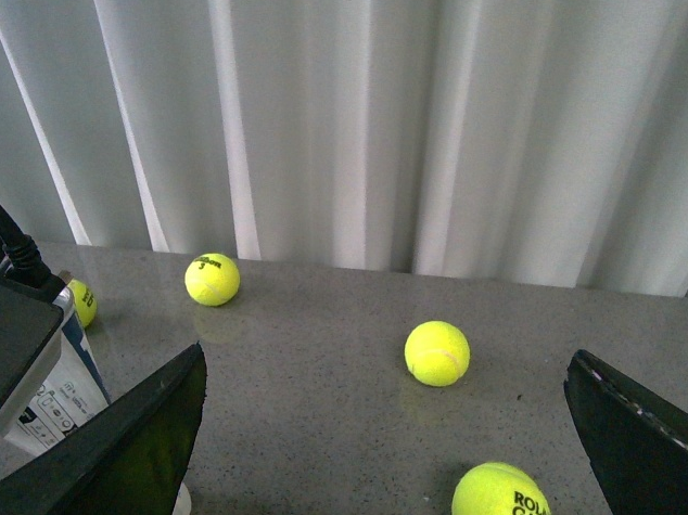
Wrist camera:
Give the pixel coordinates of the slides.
I can't tell, because I don't see any slides.
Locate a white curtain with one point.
(x=354, y=116)
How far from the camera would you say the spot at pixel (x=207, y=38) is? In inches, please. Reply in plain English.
Relative to the camera, the spot at pixel (x=207, y=38) sits at a depth of 20.8 inches.
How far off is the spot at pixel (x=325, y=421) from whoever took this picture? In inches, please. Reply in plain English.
Along the camera's viewing axis, the spot at pixel (x=325, y=421) is 16.6 inches out.
